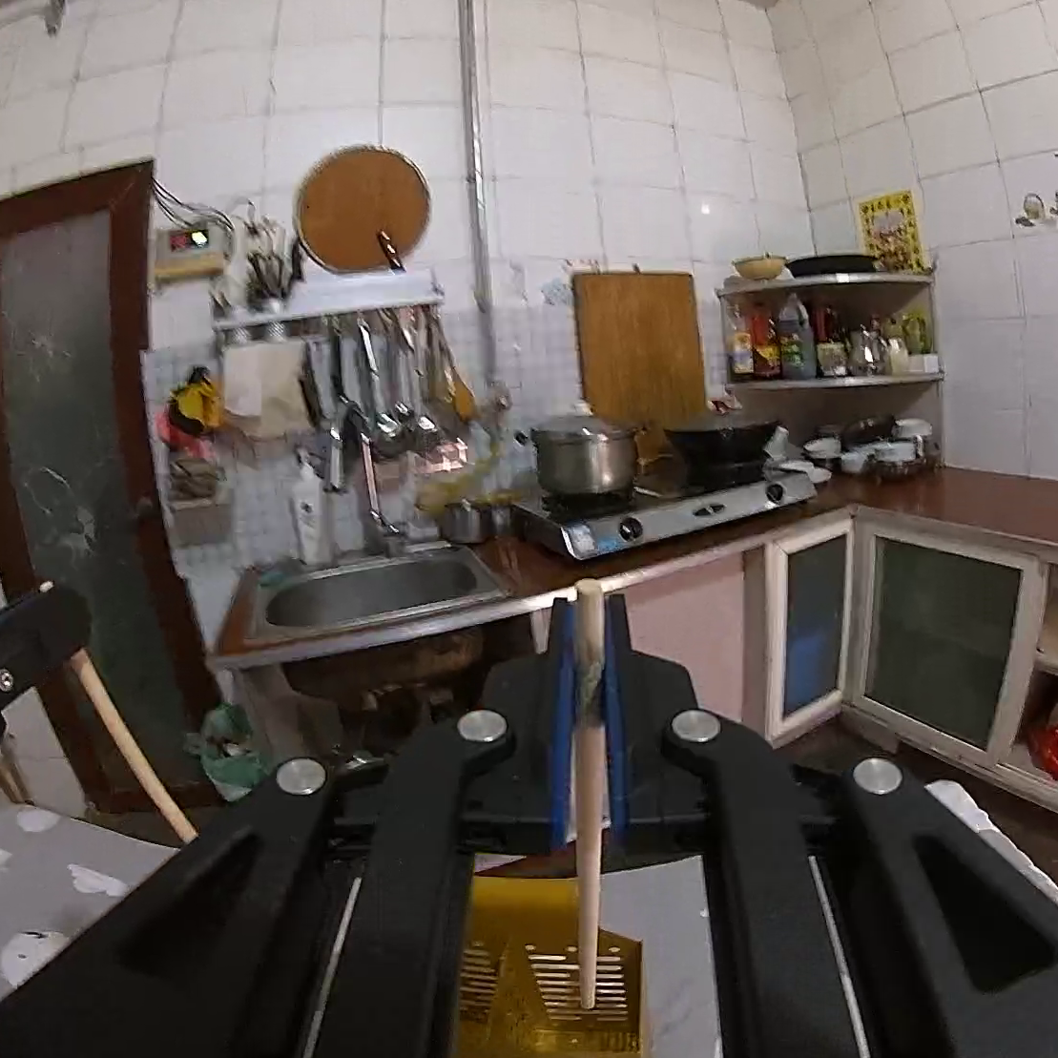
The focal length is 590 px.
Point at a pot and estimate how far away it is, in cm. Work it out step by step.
Pixel: (584, 454)
Opposite edges: (536, 456), (636, 450)
Apparent size = √((636 − 536)² + (456 − 450)²) = 100 px
Actual size ≈ 22.9 cm
Depth = focal length × actual size ÷ apparent size = 590 × 22.9 ÷ 100 = 135.1 cm
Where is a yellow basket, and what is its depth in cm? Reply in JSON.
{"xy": [505, 958], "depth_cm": 23.2}
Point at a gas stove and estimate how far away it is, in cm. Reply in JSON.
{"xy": [664, 506], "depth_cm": 128.8}
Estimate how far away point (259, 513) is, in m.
1.355
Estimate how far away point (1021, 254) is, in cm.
132.7
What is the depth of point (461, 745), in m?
0.074
